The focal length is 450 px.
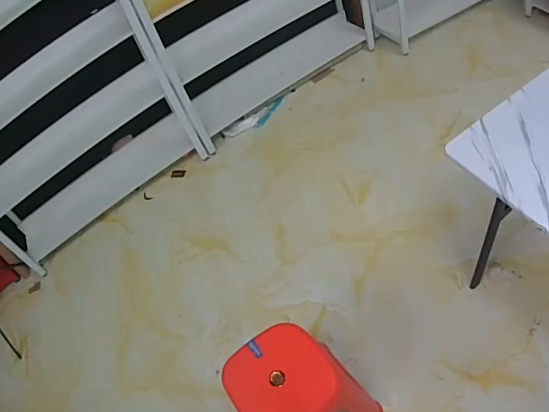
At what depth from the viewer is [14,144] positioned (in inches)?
75.82

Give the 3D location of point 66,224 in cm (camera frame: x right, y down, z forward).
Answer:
(-119.1, 12.1, 235.2)

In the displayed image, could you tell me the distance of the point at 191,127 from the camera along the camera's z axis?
2297 millimetres

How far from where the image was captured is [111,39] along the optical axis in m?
1.88

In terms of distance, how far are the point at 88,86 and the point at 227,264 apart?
1.09m

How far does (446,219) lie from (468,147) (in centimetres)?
79.4

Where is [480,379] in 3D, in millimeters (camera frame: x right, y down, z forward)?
(708, 644, 1415)

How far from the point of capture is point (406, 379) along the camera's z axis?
4.960 ft

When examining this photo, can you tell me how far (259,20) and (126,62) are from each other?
75.2 centimetres

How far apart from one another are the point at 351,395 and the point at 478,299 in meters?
0.63

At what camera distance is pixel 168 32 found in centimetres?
197.3

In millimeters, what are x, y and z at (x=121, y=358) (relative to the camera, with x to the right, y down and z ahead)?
(-724, 691, 1895)

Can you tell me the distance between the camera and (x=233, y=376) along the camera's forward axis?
1.22m

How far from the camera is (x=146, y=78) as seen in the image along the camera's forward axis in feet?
6.99

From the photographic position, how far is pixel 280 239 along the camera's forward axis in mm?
1986

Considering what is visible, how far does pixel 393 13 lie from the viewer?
2.47 m
